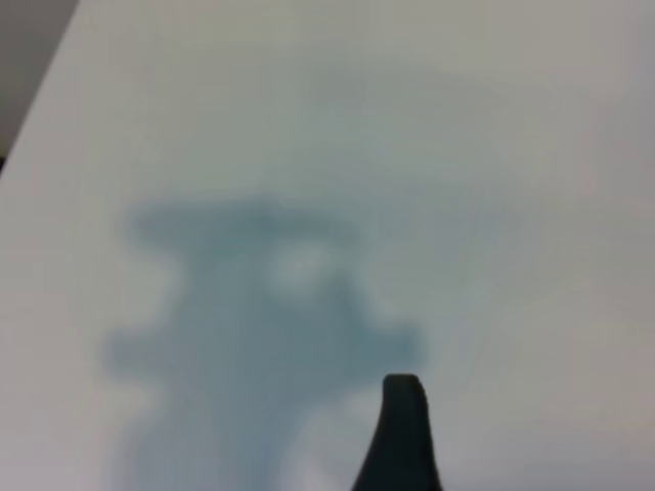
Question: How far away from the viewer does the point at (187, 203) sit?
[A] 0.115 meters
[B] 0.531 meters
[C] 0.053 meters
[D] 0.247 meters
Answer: [D] 0.247 meters

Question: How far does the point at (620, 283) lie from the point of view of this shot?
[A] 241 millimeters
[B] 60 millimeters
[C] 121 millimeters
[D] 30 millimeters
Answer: [A] 241 millimeters

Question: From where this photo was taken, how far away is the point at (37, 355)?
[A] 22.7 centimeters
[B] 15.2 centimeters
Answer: [A] 22.7 centimeters

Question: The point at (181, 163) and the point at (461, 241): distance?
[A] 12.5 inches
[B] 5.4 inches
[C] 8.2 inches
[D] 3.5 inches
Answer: [B] 5.4 inches

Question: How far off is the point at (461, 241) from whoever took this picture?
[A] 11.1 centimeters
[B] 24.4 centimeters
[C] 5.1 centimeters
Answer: [B] 24.4 centimeters

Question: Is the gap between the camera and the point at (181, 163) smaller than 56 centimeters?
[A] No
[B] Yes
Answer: [B] Yes

